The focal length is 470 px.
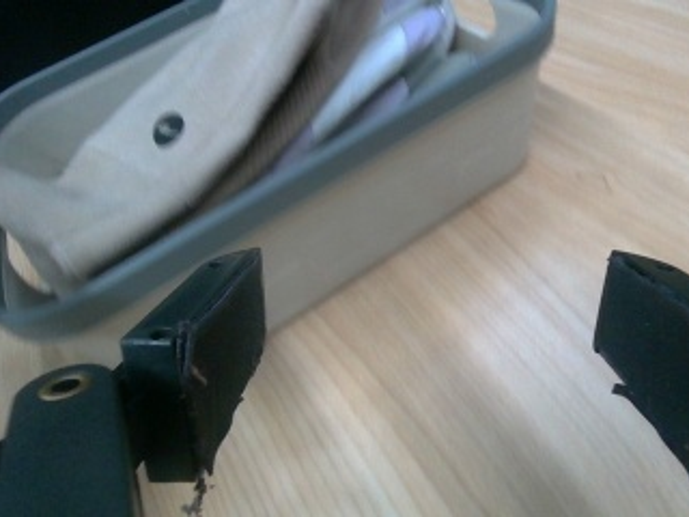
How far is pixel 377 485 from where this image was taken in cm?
18.4

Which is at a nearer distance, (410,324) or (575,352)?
(575,352)

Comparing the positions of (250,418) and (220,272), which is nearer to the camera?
(220,272)

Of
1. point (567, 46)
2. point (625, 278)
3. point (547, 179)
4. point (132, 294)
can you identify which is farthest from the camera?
point (567, 46)

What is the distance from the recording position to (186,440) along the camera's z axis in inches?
2.71

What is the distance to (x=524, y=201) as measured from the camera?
0.246 meters

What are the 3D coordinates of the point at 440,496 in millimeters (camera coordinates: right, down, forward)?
(37, 91, 175)

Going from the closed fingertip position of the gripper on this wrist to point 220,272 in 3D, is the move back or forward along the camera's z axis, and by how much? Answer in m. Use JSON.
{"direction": "back", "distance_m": 0.025}

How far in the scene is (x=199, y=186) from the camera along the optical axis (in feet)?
0.621

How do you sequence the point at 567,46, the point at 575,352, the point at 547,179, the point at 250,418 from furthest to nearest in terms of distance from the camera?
the point at 567,46 → the point at 547,179 → the point at 250,418 → the point at 575,352

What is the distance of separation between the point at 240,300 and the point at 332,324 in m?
0.152

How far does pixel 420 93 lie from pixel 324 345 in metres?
0.123

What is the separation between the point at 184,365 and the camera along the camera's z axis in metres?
0.066

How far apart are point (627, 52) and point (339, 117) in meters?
0.216

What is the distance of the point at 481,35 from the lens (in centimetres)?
24.8

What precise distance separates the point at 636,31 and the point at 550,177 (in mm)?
153

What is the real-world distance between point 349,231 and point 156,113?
108mm

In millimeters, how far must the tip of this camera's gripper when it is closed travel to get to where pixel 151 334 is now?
63

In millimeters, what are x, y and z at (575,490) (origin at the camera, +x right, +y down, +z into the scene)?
(85, 85, 163)

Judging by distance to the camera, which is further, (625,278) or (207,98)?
(207,98)

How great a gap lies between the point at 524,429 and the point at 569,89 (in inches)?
8.64

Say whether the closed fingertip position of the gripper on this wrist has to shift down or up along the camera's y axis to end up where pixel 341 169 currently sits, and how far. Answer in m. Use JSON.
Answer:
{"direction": "up", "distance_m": 0.040}

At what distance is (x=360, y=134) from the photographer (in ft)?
0.577

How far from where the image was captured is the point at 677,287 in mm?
72

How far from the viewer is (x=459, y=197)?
23.9cm

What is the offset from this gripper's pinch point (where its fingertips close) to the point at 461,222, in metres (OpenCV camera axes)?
(0.045, -0.026, 0.137)

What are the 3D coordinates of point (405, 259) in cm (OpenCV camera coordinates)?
(3.3, 0.1, 24.4)
